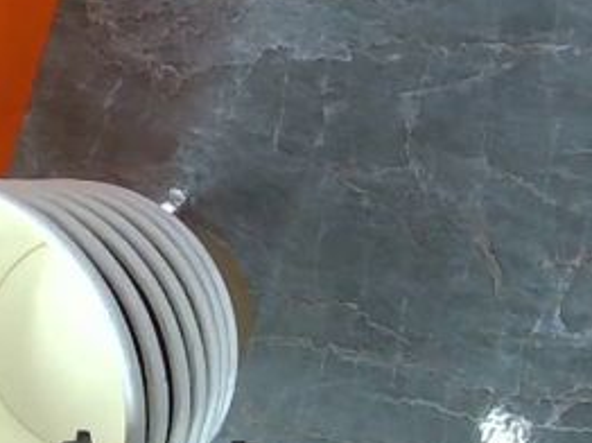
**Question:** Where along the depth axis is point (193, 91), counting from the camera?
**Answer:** 32.1 centimeters

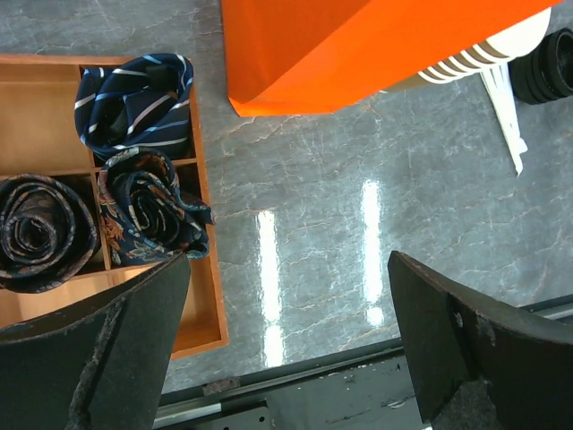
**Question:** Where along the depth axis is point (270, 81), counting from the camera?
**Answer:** 26.3 centimeters

